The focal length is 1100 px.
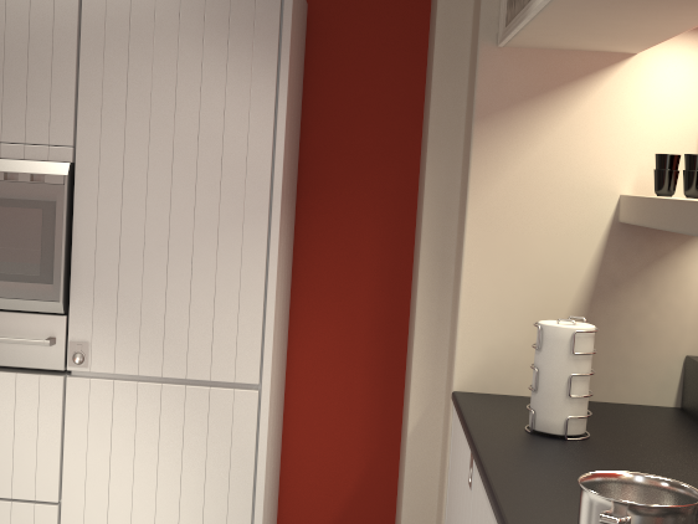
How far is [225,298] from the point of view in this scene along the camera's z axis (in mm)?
3404

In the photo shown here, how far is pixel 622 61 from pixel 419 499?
157cm

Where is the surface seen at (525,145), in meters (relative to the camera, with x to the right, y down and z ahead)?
(0.53, -0.35, 3.38)

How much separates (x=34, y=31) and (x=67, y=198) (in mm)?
523

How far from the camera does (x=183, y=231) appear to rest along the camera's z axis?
339cm

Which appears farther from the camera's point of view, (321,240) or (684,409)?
(321,240)

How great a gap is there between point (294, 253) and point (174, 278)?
0.81 metres

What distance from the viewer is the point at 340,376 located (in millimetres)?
4161

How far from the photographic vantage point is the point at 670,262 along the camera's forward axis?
11.2 ft

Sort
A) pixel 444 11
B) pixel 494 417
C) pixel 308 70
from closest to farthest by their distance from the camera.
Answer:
pixel 494 417, pixel 444 11, pixel 308 70

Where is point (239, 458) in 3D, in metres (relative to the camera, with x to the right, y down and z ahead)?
(-0.35, 0.62, 3.44)

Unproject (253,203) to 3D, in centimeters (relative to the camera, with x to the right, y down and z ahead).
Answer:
(-29, -18, 338)

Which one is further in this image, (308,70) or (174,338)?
(308,70)

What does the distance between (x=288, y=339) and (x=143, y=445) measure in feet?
2.86

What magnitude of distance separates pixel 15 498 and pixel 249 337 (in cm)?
92

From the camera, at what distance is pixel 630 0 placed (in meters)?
2.43

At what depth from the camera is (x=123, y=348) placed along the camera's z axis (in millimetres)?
3421

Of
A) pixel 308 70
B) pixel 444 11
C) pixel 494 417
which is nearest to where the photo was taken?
pixel 494 417

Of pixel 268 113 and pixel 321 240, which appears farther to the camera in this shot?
pixel 321 240

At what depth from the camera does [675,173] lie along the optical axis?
10.4 feet

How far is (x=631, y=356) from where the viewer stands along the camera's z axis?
3.43 m

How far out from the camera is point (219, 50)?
334cm

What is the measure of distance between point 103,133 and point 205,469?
110cm
